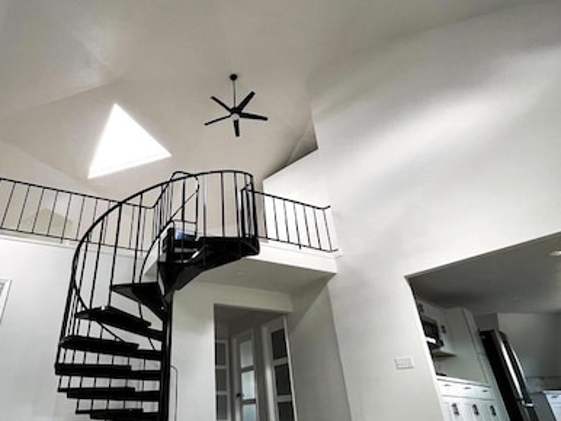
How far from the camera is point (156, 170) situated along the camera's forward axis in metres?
7.15

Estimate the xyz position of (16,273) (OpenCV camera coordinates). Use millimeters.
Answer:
(-3104, 747, 3901)

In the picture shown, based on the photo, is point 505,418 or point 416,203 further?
point 505,418

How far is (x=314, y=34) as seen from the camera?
19.3ft

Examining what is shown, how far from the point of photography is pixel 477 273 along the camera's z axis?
17.0ft

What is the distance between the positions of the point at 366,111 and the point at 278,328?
3.70 metres

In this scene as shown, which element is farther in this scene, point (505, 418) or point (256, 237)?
point (505, 418)

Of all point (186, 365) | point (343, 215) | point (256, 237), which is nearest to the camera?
point (256, 237)

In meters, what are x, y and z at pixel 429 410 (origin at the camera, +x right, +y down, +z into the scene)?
(1.46, 2.05, 4.26)

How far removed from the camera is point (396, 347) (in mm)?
4605

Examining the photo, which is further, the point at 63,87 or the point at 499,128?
the point at 63,87

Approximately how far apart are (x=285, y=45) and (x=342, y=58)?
956 mm

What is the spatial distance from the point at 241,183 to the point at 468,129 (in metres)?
4.51

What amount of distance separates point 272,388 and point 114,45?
5.91 m

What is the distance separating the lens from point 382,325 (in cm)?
477

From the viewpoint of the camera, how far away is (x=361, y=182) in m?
5.57

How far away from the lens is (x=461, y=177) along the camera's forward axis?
459 centimetres

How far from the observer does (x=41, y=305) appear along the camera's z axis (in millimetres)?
3954

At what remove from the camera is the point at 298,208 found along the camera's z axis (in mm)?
7086

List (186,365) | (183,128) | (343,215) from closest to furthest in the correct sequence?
(186,365)
(343,215)
(183,128)

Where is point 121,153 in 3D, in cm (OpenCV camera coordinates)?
(-311, -112, 674)

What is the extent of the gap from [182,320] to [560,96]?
4.74 m

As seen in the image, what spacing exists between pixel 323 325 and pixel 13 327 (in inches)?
155
